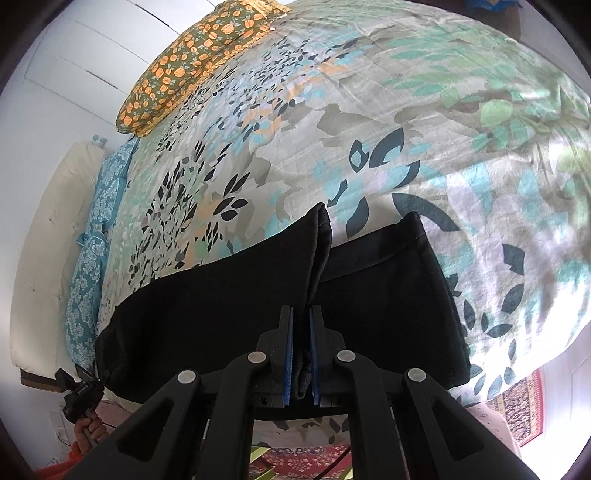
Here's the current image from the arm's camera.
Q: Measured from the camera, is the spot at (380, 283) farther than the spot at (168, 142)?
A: No
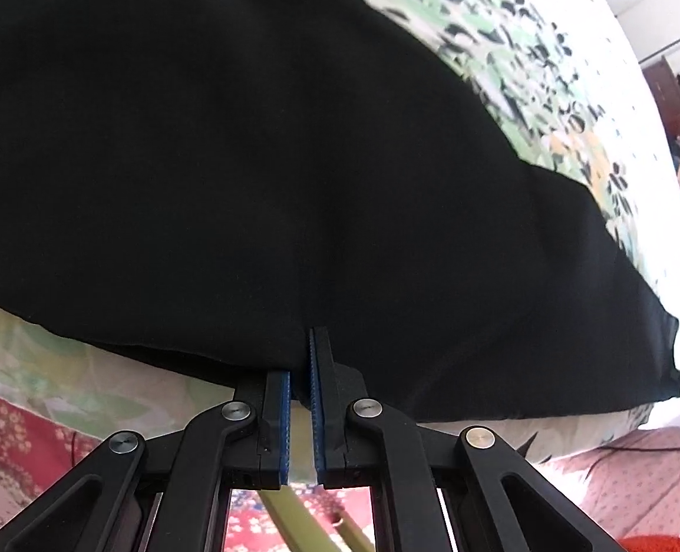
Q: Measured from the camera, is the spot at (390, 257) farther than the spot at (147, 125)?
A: Yes
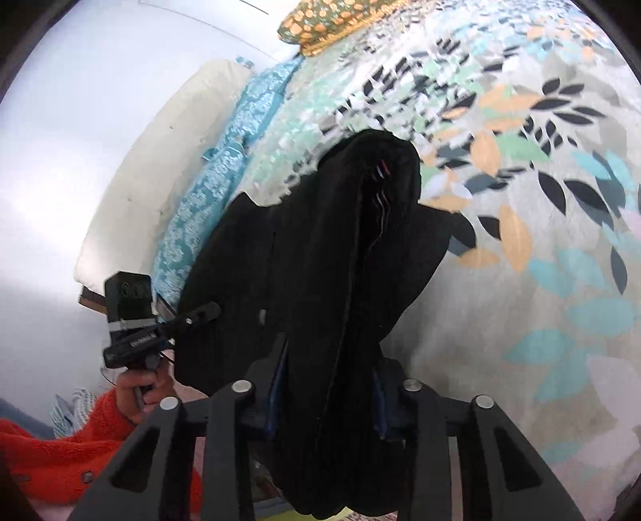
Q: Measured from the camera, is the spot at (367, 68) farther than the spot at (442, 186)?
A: Yes
